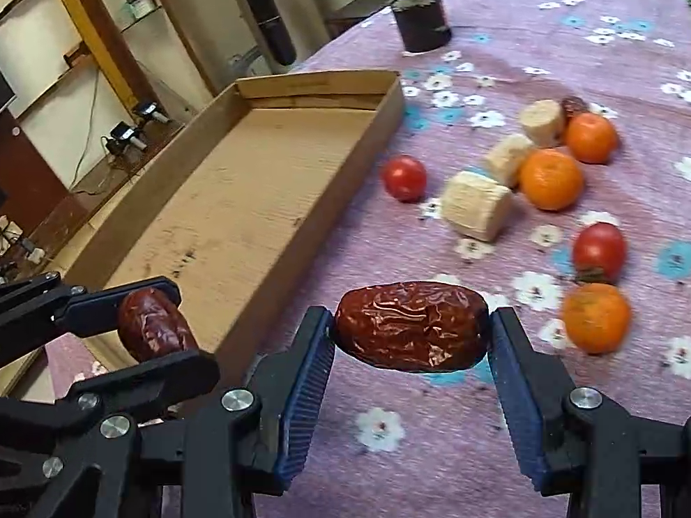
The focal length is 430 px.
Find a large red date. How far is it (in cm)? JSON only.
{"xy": [414, 326], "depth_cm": 10.6}
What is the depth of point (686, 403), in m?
0.145
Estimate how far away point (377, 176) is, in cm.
31.6
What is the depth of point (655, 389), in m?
0.156
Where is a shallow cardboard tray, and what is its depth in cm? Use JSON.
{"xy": [231, 213], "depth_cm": 32.4}
